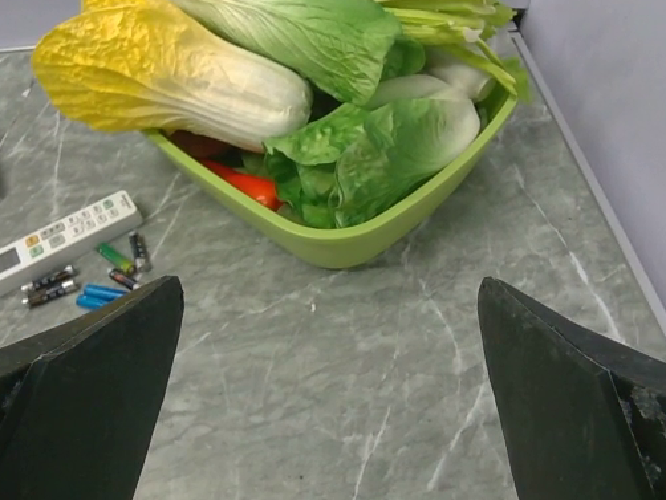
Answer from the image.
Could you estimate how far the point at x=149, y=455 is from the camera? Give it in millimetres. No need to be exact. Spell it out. Three hundred sixty-five millimetres.
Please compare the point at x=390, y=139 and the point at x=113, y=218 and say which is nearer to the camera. The point at x=390, y=139.
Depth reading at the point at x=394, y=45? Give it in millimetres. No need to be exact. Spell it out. Three hundred seventy-three millimetres.
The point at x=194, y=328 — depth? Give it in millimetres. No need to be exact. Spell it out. Four hundred twenty-one millimetres.
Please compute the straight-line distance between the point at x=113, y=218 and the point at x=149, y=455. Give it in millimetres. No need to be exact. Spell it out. Two hundred eleven millimetres.
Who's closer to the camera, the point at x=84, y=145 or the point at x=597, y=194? The point at x=597, y=194.
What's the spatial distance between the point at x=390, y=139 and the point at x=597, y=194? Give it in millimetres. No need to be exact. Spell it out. Two hundred forty-three millimetres.
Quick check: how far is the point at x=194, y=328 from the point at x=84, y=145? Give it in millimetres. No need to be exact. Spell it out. Two hundred seventy-four millimetres.
